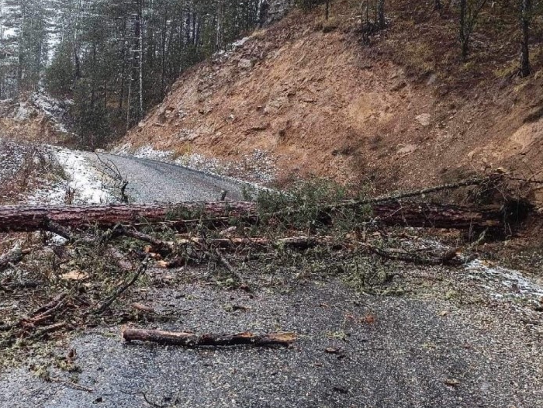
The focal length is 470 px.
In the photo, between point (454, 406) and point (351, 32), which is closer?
point (454, 406)

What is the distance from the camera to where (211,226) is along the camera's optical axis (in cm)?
770

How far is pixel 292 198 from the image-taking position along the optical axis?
27.1ft

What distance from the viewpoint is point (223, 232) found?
744 cm

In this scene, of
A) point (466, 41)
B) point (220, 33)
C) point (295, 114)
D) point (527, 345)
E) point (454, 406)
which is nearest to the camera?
point (454, 406)

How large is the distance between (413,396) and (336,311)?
1671 mm

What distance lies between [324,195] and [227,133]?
11.8 metres

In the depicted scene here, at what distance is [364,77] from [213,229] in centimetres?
1129

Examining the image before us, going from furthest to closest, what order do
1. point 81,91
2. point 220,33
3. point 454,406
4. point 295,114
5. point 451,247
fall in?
point 81,91, point 220,33, point 295,114, point 451,247, point 454,406

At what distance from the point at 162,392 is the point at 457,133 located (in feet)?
37.8

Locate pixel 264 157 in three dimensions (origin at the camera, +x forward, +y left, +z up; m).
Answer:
(17.43, 0.33, 1.70)

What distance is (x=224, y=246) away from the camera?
7.07 meters

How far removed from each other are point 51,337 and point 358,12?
1836cm

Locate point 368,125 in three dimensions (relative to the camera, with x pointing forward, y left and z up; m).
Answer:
(15.51, -3.03, 2.51)

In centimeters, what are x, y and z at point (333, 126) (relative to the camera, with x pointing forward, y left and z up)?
(1642, -205, 266)

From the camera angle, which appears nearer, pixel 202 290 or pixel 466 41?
pixel 202 290

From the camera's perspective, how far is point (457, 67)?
582 inches

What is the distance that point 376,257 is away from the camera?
7110 mm

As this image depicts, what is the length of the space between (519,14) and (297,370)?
12.7 m

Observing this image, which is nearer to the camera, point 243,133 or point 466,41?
point 466,41

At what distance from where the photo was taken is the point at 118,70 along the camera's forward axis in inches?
1209

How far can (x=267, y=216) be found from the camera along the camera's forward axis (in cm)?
763

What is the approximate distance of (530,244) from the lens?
795cm
